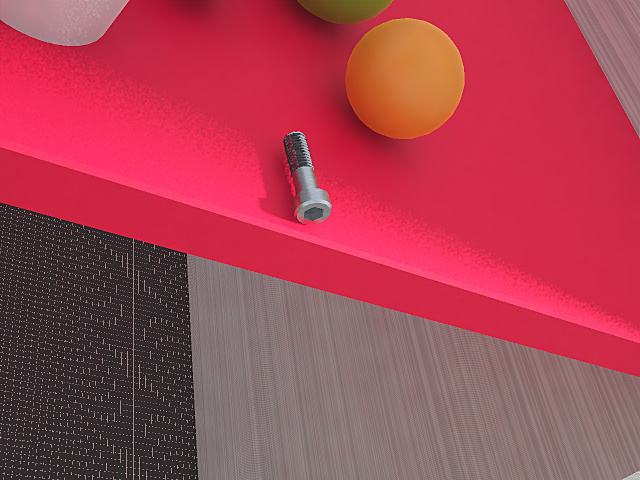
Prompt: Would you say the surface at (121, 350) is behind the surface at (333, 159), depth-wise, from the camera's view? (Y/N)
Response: Y

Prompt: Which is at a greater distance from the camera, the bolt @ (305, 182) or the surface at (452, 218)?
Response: the surface at (452, 218)

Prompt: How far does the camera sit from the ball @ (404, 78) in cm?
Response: 36.7 centimeters

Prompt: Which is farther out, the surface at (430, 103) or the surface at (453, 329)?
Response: the surface at (453, 329)

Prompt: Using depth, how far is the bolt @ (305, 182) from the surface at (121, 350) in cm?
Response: 87.7 centimeters

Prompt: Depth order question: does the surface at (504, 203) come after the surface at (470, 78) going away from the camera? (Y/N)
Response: N

